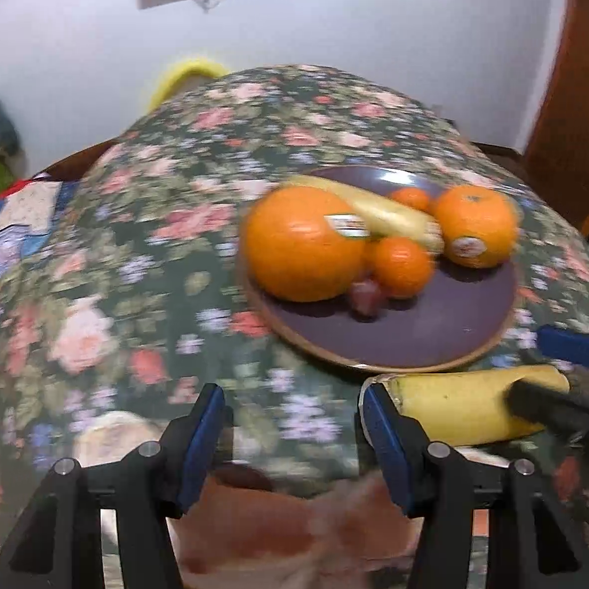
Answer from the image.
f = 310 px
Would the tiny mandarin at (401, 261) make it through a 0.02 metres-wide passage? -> No
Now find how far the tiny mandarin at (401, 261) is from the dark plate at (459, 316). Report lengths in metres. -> 0.053
